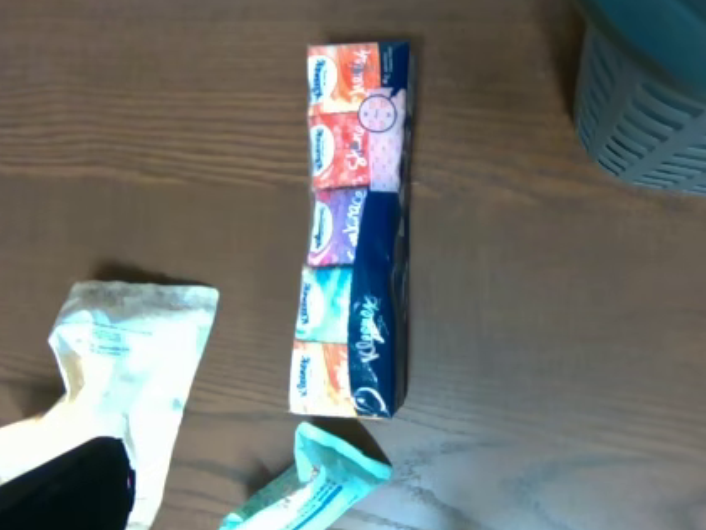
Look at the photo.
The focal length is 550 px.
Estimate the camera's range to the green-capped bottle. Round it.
I can't see the green-capped bottle here.
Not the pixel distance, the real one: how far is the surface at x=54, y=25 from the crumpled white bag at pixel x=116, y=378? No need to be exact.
Looks like 333 millimeters.
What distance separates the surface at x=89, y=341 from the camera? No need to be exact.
Maybe 426 millimeters.
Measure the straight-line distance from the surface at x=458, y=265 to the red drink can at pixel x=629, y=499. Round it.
I can't spot any red drink can.
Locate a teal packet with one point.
x=304, y=498
